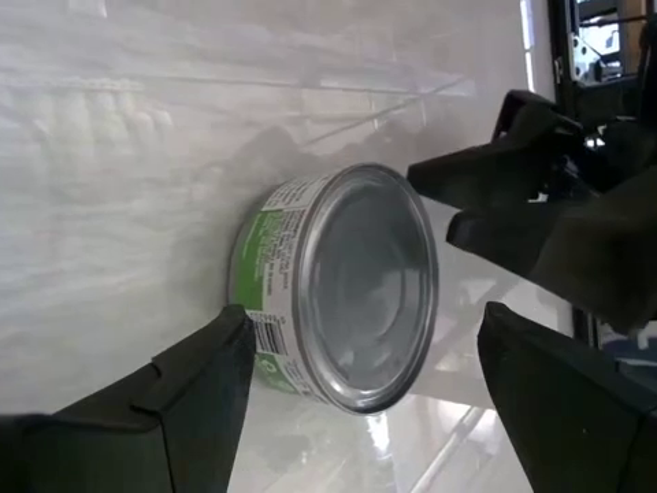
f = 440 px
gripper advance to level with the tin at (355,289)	3 centimetres
